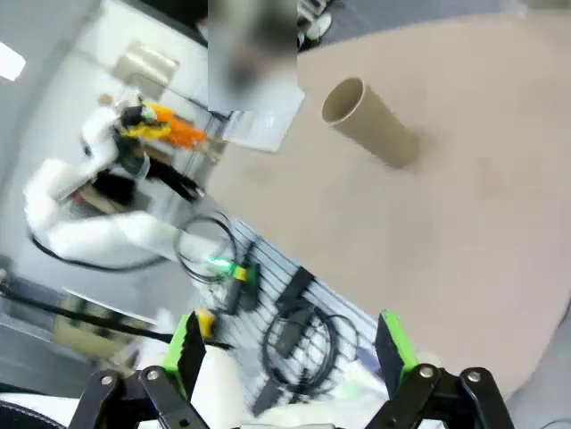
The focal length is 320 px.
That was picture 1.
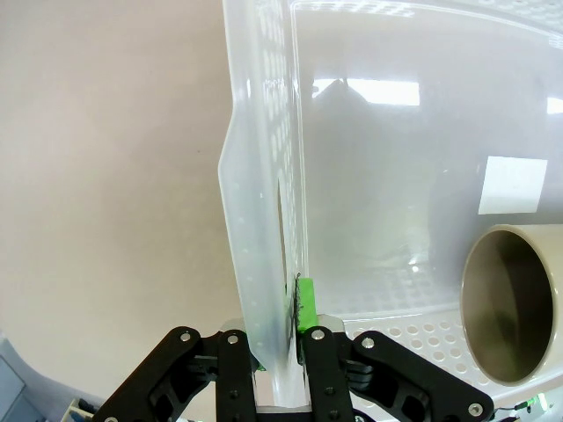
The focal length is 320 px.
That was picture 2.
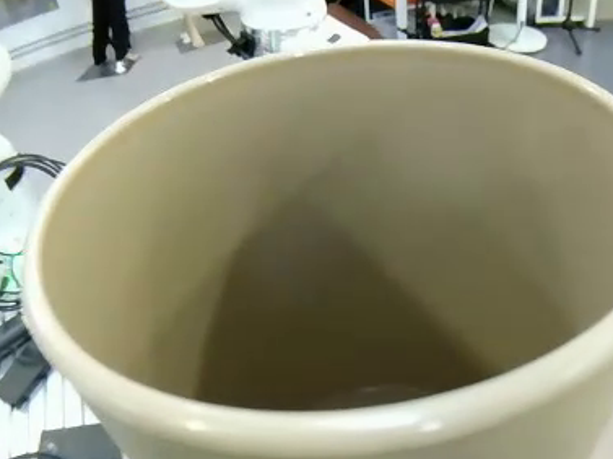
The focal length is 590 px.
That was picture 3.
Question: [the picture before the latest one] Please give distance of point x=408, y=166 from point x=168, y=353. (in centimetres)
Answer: 14.9 cm.

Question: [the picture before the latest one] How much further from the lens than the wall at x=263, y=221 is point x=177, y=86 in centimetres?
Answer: 7.1 cm.

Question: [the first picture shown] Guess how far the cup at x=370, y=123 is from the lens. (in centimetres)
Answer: 43.5 cm.

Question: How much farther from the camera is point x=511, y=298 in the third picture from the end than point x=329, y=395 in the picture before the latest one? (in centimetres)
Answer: 23.0 cm.

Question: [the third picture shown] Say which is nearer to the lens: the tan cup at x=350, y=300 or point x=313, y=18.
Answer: The tan cup at x=350, y=300.

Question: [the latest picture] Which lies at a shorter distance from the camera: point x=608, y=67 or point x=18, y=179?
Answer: Point x=18, y=179.

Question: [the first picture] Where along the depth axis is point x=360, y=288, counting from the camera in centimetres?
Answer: 49.6 cm.

